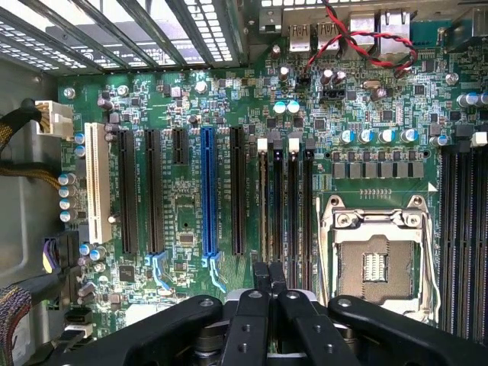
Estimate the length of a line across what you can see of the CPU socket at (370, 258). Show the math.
Real size: about 7.5 cm
Edge pixels: (320, 258), (431, 258)
Size in pixels = 431 - 320 = 111 px
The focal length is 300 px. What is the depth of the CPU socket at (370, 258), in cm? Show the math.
Depth = focal length * real size / size in pixels = 300 * 7.5 / 111 = 20.3 cm
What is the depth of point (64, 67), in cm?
20.5
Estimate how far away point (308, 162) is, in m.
0.206
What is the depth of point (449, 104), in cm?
19.9
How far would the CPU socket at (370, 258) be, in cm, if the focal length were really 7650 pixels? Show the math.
Depth = focal length * real size / size in pixels = 7650 * 7.5 / 111 = 516.9 cm
